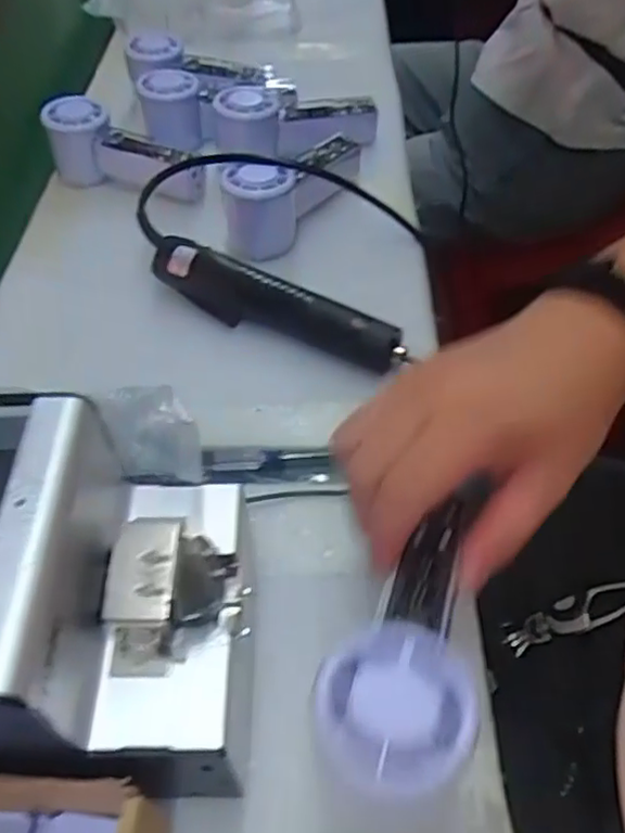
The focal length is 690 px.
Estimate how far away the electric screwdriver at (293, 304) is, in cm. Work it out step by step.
Edges: (153, 256), (402, 363)
Physical size across the line of sight ≈ 19.4 cm
Apparent size = √((402 - 153)² + (363 - 256)²) = 271 px
Distance from the camera = focal length · physical size / apparent size = 690 · 19.4 / 271 = 49.4 cm
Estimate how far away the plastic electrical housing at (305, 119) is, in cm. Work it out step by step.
Edges: (215, 118), (376, 132)
Physical size across the line of sight ≈ 14.9 cm
Apparent size = √((376 - 215)² + (132 - 118)²) = 162 px
Distance from the camera = focal length · physical size / apparent size = 690 · 14.9 / 162 = 63.5 cm
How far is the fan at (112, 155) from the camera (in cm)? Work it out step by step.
Edges: (42, 108), (197, 200)
Physical size across the line of sight ≈ 16.0 cm
Apparent size = √((197 - 42)² + (200 - 108)²) = 180 px
Distance from the camera = focal length · physical size / apparent size = 690 · 16.0 / 180 = 61.3 cm
